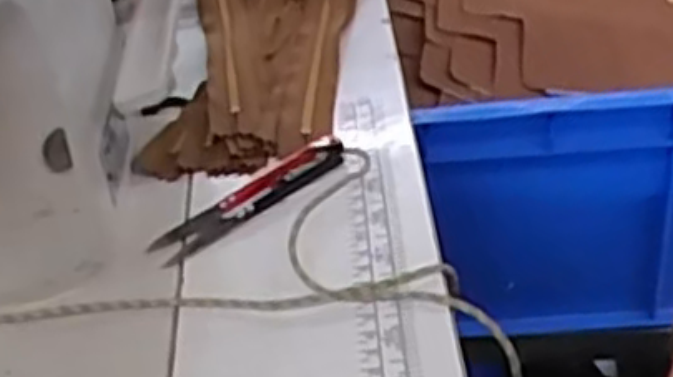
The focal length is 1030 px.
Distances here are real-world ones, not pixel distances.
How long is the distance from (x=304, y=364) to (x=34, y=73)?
148 millimetres

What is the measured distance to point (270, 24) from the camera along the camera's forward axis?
599mm

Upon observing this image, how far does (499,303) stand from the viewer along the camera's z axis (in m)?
0.740

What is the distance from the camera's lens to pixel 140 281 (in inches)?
17.06

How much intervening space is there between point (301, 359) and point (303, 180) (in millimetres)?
106

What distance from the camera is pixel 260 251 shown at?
44.1 centimetres

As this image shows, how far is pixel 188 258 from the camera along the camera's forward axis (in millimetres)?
443

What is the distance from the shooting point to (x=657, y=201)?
682 millimetres

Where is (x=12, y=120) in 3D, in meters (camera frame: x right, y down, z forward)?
(-0.120, -0.025, 0.376)

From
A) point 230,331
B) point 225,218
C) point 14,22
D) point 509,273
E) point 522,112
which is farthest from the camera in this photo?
point 509,273

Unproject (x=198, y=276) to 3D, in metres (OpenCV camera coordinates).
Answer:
(-0.058, 0.037, 0.431)

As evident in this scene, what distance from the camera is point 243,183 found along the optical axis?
486mm

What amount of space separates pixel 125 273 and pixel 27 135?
0.267 feet

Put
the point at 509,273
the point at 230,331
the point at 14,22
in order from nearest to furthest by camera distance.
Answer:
the point at 14,22, the point at 230,331, the point at 509,273

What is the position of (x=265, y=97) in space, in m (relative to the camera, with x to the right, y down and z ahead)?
(-0.037, -0.047, 0.529)

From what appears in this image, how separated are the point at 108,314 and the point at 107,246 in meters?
0.036

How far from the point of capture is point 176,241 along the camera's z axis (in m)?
0.450

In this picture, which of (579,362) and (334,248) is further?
(579,362)

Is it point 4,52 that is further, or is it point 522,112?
point 522,112

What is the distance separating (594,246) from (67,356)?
417 mm

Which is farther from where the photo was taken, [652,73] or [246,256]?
[652,73]

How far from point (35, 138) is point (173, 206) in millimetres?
96

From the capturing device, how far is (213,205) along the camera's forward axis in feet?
1.540
